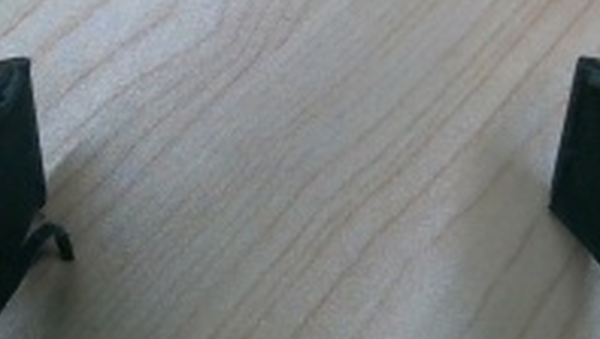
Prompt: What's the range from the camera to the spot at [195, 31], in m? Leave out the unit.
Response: 0.110

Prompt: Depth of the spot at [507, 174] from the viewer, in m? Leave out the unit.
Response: 0.105

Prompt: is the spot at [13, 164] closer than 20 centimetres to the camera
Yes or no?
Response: yes

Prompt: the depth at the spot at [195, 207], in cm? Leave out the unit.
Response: 10.0

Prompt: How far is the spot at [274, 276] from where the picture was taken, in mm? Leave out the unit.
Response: 97

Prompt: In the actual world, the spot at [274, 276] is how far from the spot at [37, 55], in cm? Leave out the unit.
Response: 5.4

